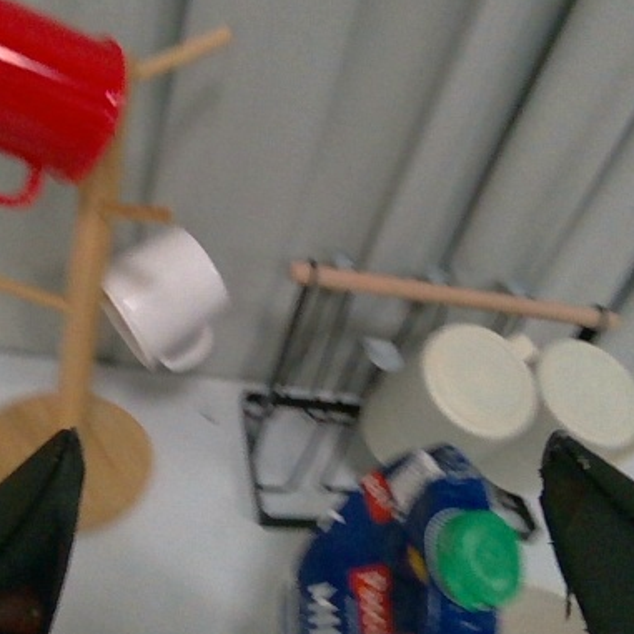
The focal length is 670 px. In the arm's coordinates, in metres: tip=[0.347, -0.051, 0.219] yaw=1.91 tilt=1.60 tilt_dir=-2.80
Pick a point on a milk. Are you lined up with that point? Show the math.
Milk: at (415, 594)
Where the gripper would land, going straight down: below the image
Gap right in the image ≈ 0.090 m
Gap up in the image ≈ 0.082 m
Image right, in the arm's axes = (cos(yaw), sin(yaw)) = (cos(1.91), sin(1.91)) = (-0.333, 0.943)
Image up, in the arm's axes = (-sin(yaw), cos(yaw)) = (-0.943, -0.333)
Move = gap right × image right + gap up × image up = 0.090 × (-0.333, 0.943) + 0.082 × (-0.943, -0.333) = (-0.107, 0.058) m
New position = tip + move = (0.347, -0.051) + (-0.107, 0.058) = (0.240, 0.007) m
Length of the move = √((-0.107)² + 0.058²) = 0.122 m
Lined up (within 0.02 m)? 0.122 ≥ 0.02, so no
